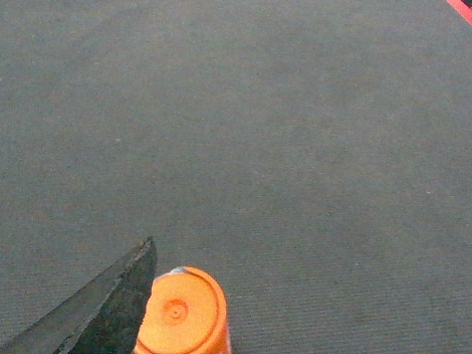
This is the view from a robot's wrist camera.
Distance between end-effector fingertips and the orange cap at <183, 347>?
4.1 inches.

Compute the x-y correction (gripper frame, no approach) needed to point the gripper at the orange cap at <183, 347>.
Left by 1.9 inches, down by 3.4 inches.

